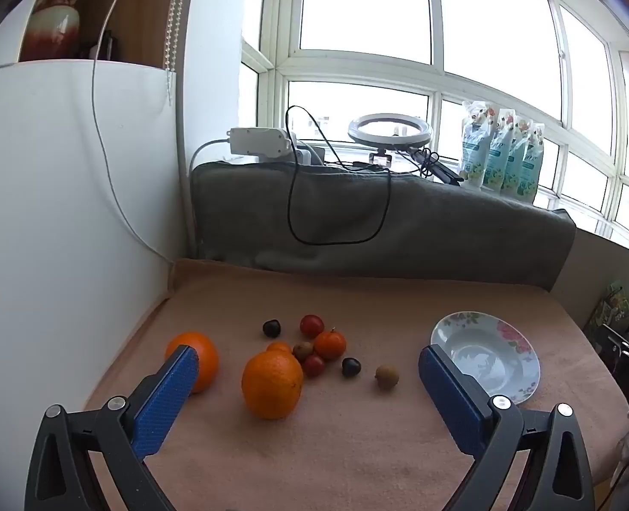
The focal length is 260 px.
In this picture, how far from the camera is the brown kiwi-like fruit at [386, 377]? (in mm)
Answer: 276 millimetres or so.
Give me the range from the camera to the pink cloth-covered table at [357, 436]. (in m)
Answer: About 0.221 metres from the camera.
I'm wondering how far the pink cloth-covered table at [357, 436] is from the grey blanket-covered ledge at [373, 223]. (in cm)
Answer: Estimated: 31.7 centimetres.
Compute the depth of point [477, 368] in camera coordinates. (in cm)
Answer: 29.3 centimetres.
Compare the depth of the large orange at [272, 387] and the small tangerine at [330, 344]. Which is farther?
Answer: The more distant is the small tangerine.
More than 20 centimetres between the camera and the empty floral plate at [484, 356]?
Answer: yep
